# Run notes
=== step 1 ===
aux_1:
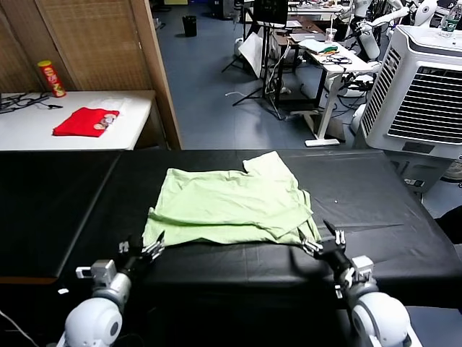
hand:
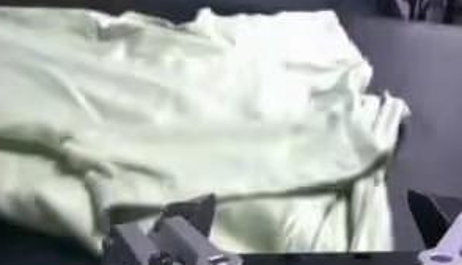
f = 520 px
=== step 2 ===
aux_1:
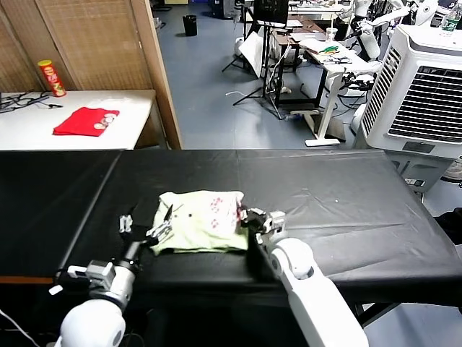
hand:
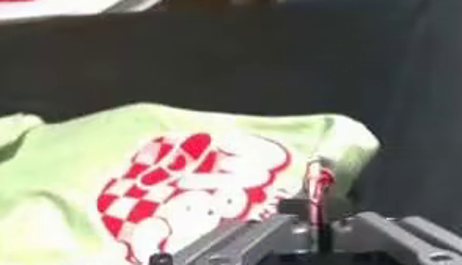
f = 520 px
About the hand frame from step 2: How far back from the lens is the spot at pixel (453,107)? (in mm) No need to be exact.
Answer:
288mm
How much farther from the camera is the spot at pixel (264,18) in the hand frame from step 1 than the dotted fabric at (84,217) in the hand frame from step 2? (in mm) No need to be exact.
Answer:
339mm
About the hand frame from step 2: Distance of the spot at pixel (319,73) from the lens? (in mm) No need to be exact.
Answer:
373mm
